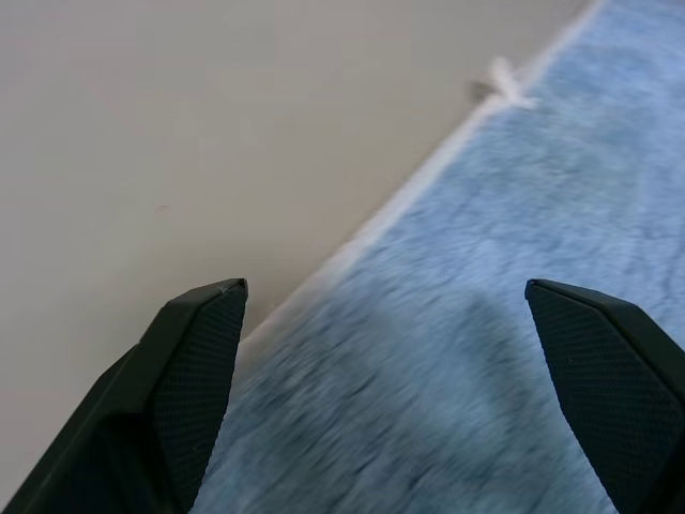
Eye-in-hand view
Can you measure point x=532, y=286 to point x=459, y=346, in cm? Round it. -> About 3 centimetres.
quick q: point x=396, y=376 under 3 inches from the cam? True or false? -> False.
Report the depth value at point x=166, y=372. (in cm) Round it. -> About 6 centimetres.
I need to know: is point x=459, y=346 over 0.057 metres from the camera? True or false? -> True.
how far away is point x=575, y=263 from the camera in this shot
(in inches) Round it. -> About 6 inches.
